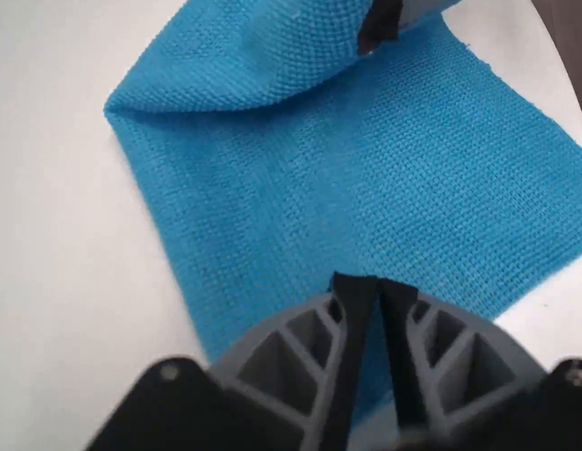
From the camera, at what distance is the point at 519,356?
7.7 centimetres

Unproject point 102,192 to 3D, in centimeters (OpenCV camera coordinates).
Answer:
(-6.8, -1.1, 16.4)

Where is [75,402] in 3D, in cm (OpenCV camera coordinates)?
(-6.3, 5.1, 13.1)

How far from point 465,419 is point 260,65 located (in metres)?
0.114

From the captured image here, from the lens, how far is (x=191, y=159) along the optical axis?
0.504ft

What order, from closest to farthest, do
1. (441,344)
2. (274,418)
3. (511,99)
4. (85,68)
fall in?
1. (274,418)
2. (441,344)
3. (511,99)
4. (85,68)

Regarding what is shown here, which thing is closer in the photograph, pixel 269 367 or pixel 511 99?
pixel 269 367

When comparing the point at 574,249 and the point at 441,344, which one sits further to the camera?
the point at 574,249

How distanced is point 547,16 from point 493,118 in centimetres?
139.8

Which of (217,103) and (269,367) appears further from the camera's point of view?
(217,103)

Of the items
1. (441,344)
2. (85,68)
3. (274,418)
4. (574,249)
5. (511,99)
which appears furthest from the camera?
(85,68)

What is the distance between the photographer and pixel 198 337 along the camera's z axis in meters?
0.135

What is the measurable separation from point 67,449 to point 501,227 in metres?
0.146

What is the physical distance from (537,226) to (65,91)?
19.7cm

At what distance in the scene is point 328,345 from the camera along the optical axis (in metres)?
0.097

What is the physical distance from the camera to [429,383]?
0.076 metres

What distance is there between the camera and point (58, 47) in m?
0.206

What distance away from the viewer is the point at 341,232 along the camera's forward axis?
0.140 metres

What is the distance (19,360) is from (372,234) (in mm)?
117

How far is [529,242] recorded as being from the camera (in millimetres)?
129

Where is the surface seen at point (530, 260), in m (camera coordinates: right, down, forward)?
(0.074, 0.012, 0.127)

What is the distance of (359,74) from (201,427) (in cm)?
13.5

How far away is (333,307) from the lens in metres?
0.107
